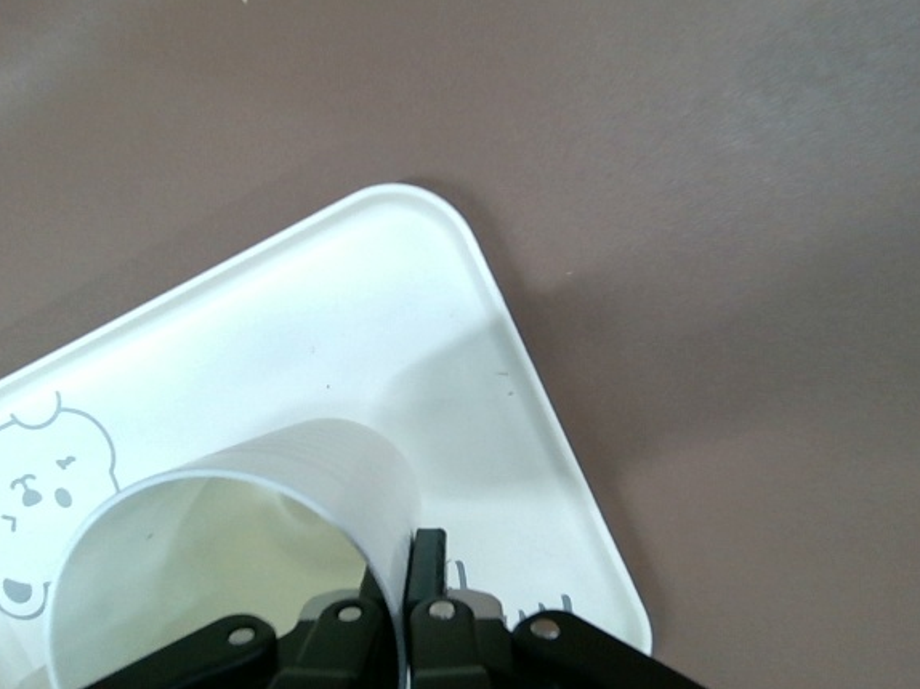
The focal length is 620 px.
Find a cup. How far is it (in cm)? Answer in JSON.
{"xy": [278, 521], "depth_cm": 20.6}
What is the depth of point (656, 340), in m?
0.231
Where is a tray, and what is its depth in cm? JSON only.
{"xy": [367, 316], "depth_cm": 24.6}
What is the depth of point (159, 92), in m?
0.249
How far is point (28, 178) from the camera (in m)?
0.265
